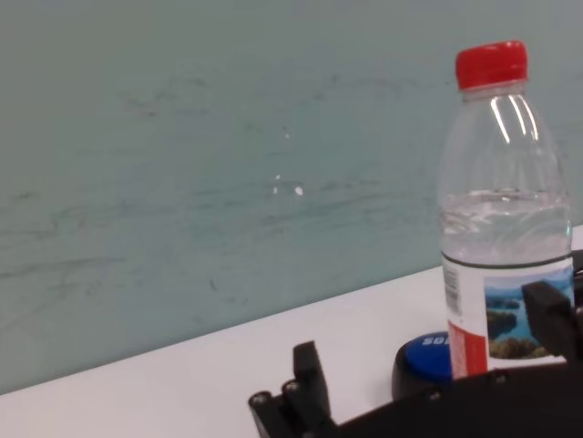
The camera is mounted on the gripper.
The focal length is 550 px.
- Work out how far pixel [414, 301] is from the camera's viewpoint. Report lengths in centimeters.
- 56.9 cm.
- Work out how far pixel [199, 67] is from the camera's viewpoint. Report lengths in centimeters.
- 50.4 cm.
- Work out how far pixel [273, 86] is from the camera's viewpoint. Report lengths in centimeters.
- 53.9 cm.
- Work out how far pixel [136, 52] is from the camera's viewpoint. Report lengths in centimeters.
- 47.8 cm.
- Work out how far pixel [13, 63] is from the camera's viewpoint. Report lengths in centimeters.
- 43.7 cm.
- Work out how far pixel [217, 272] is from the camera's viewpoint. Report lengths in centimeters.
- 54.3 cm.
